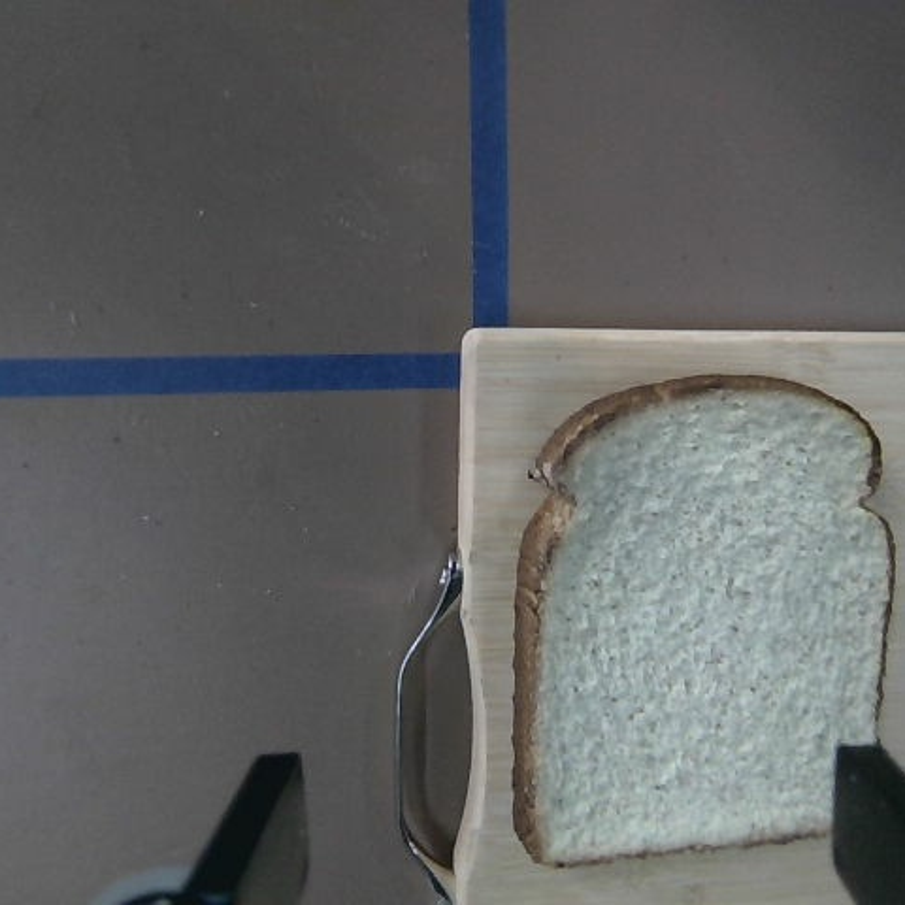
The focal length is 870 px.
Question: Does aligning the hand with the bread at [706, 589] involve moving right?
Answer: Yes.

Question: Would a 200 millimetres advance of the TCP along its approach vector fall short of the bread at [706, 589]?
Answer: No.

